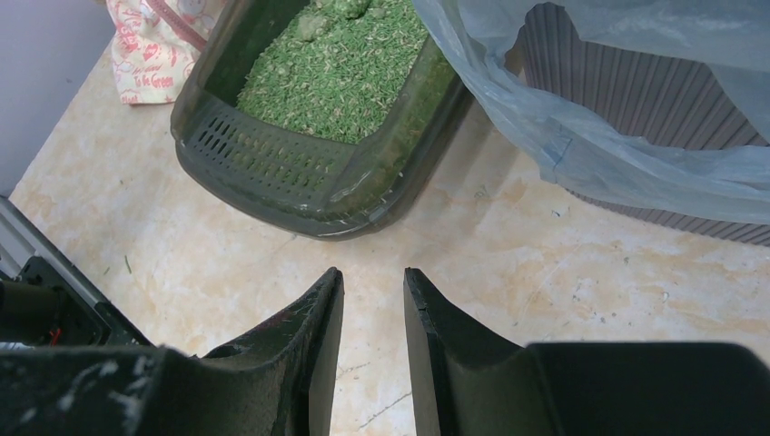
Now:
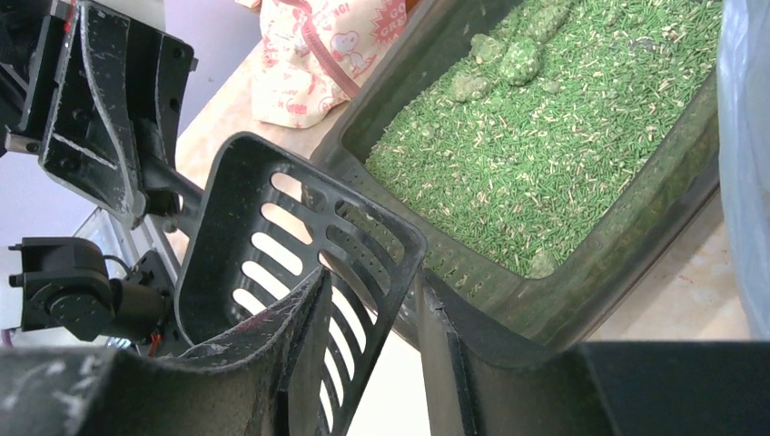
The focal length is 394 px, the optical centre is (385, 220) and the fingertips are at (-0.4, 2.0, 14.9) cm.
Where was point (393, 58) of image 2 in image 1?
[237, 8]
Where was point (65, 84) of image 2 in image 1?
out of view
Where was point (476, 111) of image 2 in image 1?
[321, 44]
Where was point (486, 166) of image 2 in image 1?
[336, 86]
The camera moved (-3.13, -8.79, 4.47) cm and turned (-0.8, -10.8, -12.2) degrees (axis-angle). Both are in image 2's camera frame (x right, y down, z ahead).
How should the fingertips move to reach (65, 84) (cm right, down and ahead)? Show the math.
Same point in image 1: out of view, so can't triangulate
Depth ≈ 21.1 cm
Right of the camera ≈ -17.4 cm
Down from the camera ≈ -7.4 cm
Offset = (right, down, depth) − fingertips = (-17.4, -7.4, 21.1) − (-0.4, 2.0, 14.9) = (-17.0, -9.4, 6.2) cm
Between the fingers? no
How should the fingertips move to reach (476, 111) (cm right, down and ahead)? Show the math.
Same point in image 1: (321, 44)
Lens distortion: small
Without the rotation = (321, 44) rotated by (0.8, 10.8, 12.2) degrees = (434, 36)
Parallax in y = 36 − 111 = -75 px
Pixels from centre = 36 − 220 = -184 px
Depth = (focal length × move down − pixels from centre × move ahead) ÷ parallax = (394 × (-8.79) − (-184) × 4.47) ÷ (-75) = (-3463.26 − (-822.48)) ÷ (-75) = -2640.78 ÷ (-75) = 35.2 cm
Right of the camera = (x − centre x) × depth ÷ focal length = (476 − 385) × 35.2 ÷ 394 = 8.1 cm
Down from the camera = (y − centre y) × depth ÷ focal length = (111 − 220) × 35.2 ÷ 394 = -9.7 cm
Offset = (right, down, depth) − fingertips = (8.1, -9.7, 35.2) − (-0.4, 2.0, 14.9) = (8.5, -11.7, 20.3) cm
Between the fingers? no
